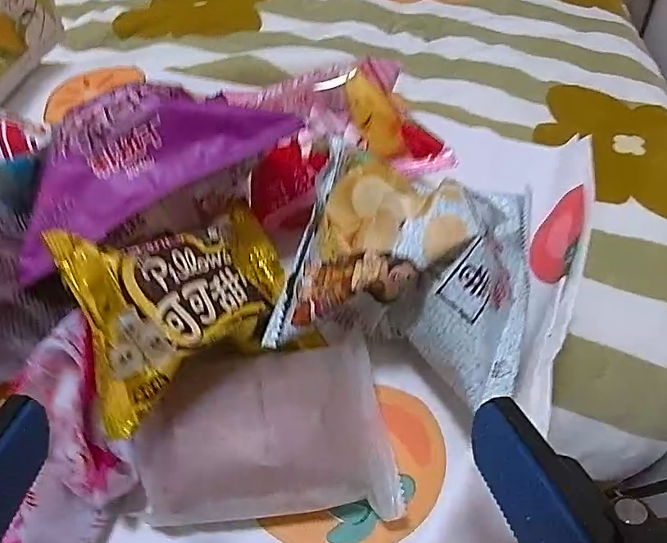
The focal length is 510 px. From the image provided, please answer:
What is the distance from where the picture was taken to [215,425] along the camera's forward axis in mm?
173

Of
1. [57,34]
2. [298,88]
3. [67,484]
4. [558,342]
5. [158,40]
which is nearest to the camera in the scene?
[67,484]

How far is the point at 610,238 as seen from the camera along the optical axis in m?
0.496

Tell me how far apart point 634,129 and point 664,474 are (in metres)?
0.449

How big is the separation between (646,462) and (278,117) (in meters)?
0.525

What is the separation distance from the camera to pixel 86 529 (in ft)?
0.552

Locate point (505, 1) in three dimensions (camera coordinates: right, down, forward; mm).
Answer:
(335, -489, 797)

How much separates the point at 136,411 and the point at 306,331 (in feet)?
0.228

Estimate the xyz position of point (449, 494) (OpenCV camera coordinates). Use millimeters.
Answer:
(51, 92, 193)

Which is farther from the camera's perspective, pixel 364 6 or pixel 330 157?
pixel 364 6

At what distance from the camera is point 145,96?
0.663 feet

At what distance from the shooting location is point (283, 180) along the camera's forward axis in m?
0.243

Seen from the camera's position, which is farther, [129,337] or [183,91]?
[183,91]

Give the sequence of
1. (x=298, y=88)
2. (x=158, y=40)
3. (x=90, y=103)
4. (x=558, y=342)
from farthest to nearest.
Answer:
(x=158, y=40), (x=298, y=88), (x=90, y=103), (x=558, y=342)

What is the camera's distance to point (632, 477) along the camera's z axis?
510mm

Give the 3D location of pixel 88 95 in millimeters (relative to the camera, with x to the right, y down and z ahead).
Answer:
(-184, -136, 335)

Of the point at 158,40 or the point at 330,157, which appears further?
the point at 158,40

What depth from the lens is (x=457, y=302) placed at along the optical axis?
0.181 meters

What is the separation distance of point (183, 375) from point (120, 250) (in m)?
0.053

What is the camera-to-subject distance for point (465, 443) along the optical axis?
0.205 metres

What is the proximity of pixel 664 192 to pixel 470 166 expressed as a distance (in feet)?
1.310

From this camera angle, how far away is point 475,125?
592 mm

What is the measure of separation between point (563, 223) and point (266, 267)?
0.554ft
